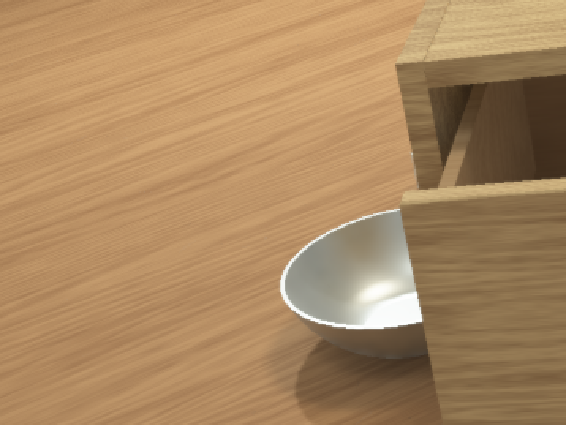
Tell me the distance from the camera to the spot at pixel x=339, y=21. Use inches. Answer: Looks like 73.1 inches.
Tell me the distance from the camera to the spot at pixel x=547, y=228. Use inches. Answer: Looks like 22.9 inches.
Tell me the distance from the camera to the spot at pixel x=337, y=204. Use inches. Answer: Looks like 53.0 inches.
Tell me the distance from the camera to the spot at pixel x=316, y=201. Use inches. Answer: Looks like 53.7 inches.
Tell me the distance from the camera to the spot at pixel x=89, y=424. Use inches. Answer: Looks like 43.0 inches.
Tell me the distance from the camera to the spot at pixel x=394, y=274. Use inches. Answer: Looks like 45.8 inches.
